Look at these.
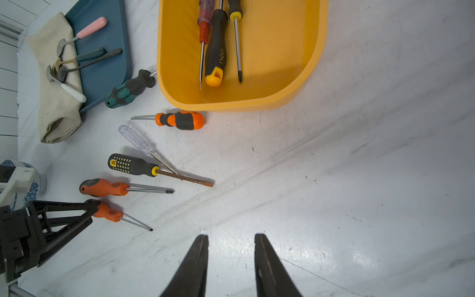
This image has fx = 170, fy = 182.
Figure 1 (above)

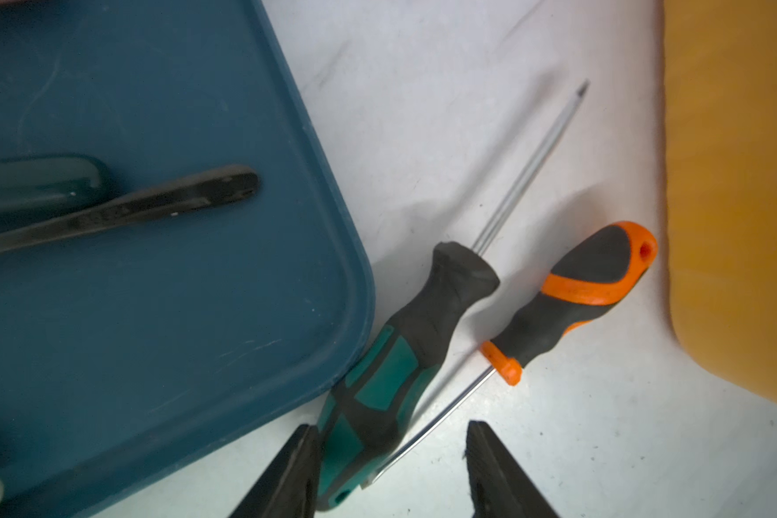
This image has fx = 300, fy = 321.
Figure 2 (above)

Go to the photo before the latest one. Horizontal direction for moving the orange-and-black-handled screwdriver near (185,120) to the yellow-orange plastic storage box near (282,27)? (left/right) right
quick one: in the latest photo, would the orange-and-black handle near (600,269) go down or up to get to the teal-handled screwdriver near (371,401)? down
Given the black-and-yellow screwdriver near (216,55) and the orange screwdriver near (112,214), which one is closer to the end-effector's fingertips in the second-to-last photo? black-and-yellow screwdriver
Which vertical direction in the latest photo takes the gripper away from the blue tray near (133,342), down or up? down
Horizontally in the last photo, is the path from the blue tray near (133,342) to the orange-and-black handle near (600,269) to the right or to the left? right
